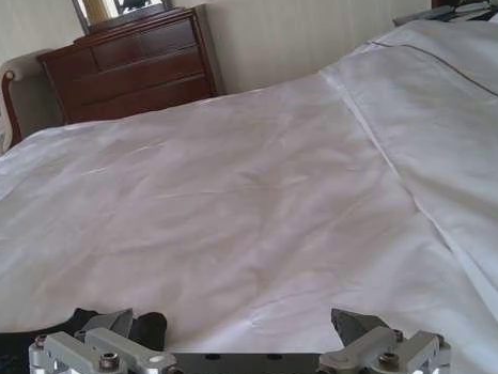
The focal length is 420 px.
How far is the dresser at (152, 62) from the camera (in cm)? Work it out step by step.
Physical size ≈ 116.4 cm
Edge pixels: (53, 87), (212, 48)
Size in pixels = √((212 - 53)² + (87 - 48)²) = 164 px
Distance = focal length · physical size / size in pixels = 420 · 116.4 / 164 = 298.1 cm
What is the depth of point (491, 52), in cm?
77.9
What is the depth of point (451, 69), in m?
0.77
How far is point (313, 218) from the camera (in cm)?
60.0
